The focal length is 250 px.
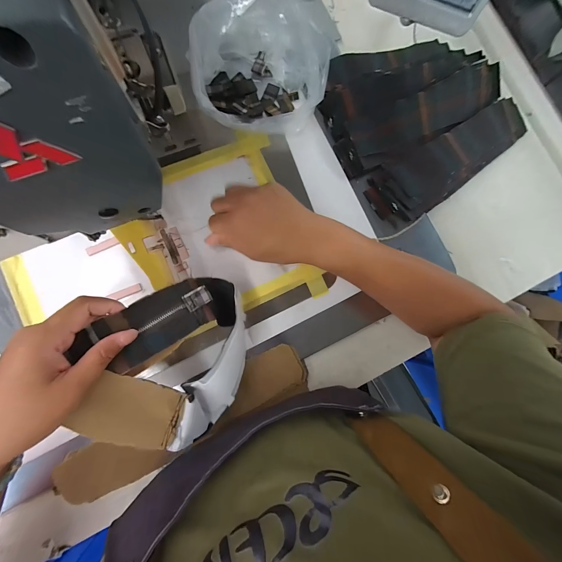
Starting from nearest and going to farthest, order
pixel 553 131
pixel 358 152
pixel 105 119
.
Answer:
1. pixel 105 119
2. pixel 358 152
3. pixel 553 131

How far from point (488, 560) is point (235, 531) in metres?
0.15

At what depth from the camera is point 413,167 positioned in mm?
367

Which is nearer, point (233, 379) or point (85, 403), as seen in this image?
point (85, 403)

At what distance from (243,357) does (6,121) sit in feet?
0.85

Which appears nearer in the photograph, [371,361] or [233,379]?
[233,379]

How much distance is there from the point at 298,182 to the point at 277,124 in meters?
0.09

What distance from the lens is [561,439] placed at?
6.31 inches

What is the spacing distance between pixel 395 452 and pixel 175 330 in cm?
21.4

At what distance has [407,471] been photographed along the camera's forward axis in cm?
17.3

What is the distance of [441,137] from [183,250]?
41.7cm

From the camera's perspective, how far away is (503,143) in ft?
1.39

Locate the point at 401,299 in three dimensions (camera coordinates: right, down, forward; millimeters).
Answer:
(138, 21, 287)

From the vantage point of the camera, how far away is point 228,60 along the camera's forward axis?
386 mm

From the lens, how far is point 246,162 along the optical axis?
14.38 inches

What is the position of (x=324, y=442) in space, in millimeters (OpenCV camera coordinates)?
(37, 137, 213)

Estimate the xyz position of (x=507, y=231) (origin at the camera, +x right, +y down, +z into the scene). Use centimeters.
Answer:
(35.3, -7.7, 39.1)

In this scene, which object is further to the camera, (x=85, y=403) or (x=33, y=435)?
(x=85, y=403)

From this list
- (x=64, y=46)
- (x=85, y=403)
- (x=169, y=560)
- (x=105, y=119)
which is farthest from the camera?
(x=85, y=403)

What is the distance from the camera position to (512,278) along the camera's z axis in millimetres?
391

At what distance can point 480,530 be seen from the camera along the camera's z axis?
136 mm

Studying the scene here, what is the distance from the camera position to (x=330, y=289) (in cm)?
34.9

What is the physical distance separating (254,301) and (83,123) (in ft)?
0.79
